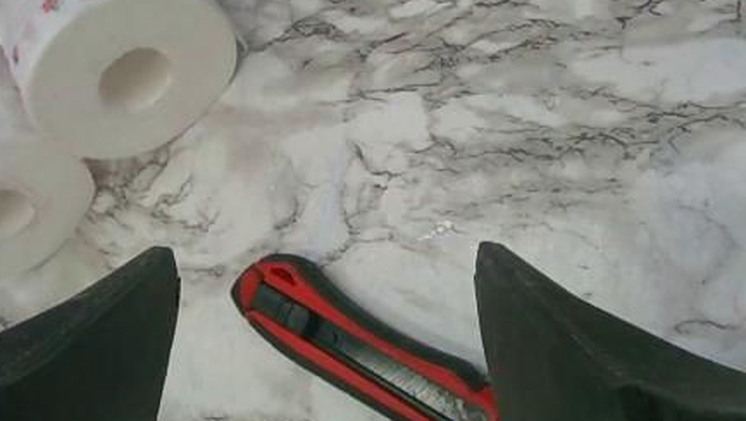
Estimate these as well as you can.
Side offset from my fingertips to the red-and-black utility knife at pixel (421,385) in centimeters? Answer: 3.4 to the right
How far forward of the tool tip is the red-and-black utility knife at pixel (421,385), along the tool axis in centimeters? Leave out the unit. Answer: 2.6
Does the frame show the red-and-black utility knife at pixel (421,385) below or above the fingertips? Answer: below
